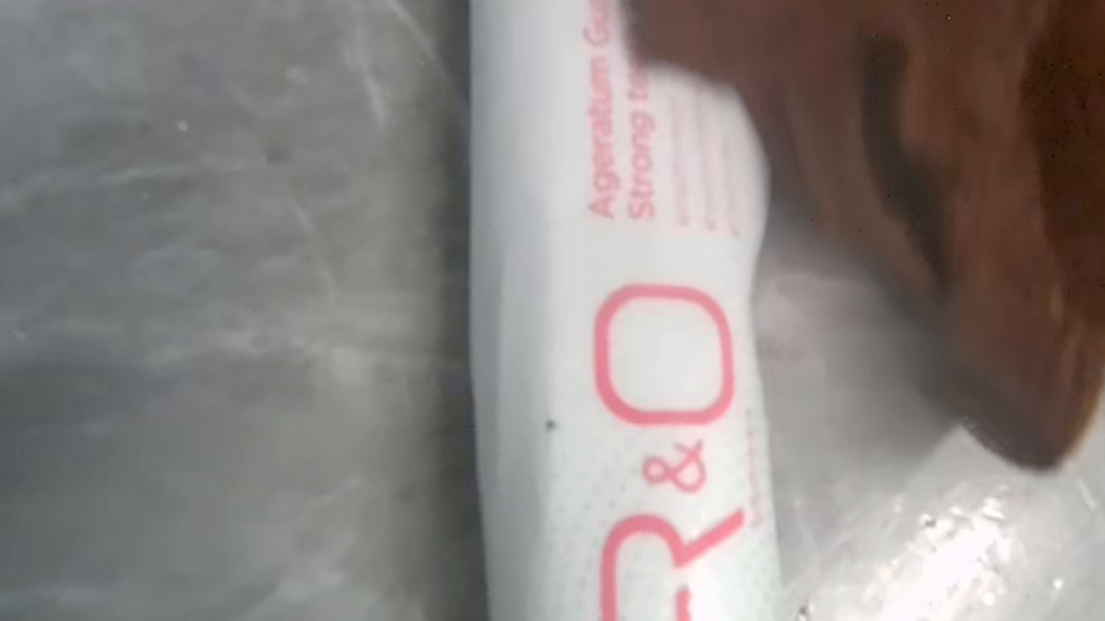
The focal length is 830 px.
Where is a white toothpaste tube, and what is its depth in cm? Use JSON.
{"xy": [617, 152], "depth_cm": 9.5}
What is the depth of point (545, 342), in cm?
8.8
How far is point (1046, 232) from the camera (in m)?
0.105
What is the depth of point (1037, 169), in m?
0.105
